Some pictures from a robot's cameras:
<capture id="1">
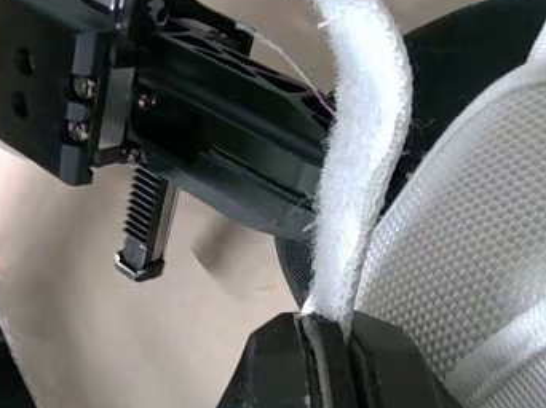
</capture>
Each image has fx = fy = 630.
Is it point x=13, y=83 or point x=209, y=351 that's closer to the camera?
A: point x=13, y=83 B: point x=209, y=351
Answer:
A
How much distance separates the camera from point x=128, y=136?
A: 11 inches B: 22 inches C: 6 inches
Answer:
C
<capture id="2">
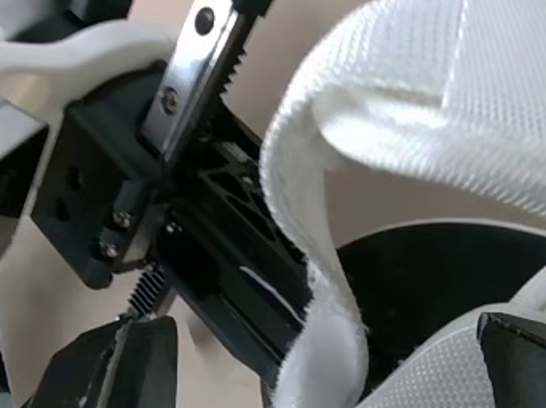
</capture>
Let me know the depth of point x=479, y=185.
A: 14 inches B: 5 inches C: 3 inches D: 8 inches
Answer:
C
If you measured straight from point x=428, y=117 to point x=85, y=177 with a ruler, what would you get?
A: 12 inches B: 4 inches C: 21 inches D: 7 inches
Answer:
B
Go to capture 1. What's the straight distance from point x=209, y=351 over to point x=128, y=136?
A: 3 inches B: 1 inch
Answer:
A
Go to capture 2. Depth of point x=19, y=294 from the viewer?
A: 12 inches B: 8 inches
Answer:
A
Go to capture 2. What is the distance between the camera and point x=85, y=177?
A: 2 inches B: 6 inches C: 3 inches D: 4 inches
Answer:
B
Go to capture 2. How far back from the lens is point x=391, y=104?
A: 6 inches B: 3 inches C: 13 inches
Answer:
B
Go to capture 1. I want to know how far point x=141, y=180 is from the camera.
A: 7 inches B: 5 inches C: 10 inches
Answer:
A
